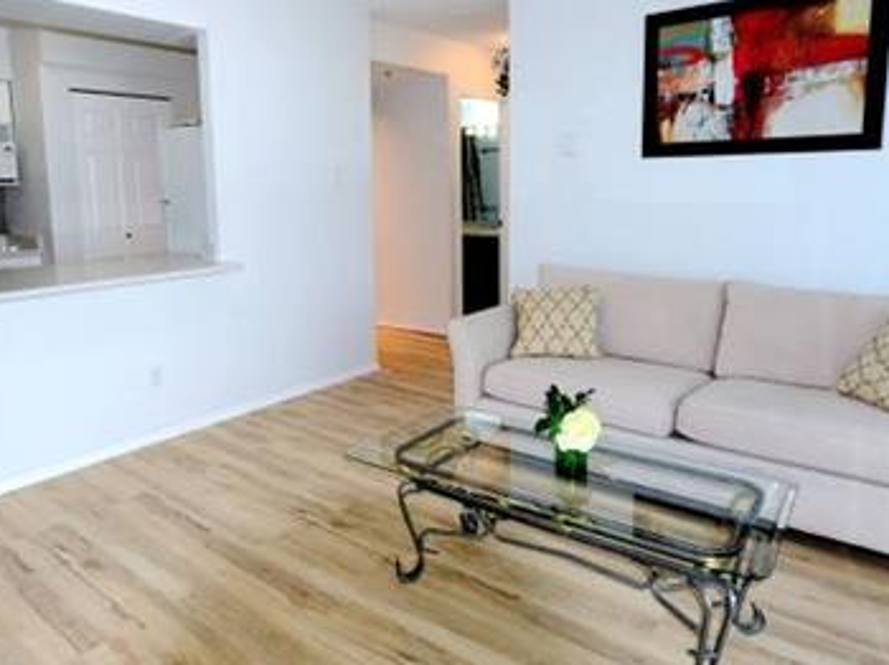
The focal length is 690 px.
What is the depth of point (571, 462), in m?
2.096
